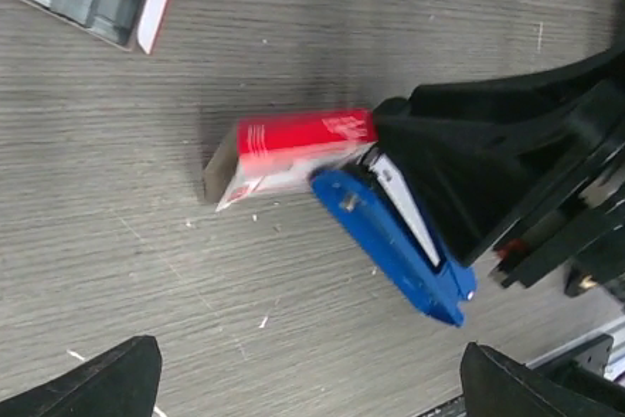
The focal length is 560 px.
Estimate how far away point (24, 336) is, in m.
0.218
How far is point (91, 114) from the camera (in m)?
0.206
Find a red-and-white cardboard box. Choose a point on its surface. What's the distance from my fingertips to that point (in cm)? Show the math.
Where the fingertips would meet: at (307, 349), depth ≈ 14.9 cm
Red-and-white cardboard box: at (267, 155), depth ≈ 21.9 cm
Ahead = object depth − fingertip depth = 21.9 − 14.9 = 7.0 cm
Right of the fingertips ≈ -1.7 cm
Down from the fingertips ≈ -6.8 cm
Straight-line distance = √(ahead² + right² + down²) = √(7.0² + (-1.7)² + (-6.8)²) = 9.9 cm
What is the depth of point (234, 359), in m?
0.289
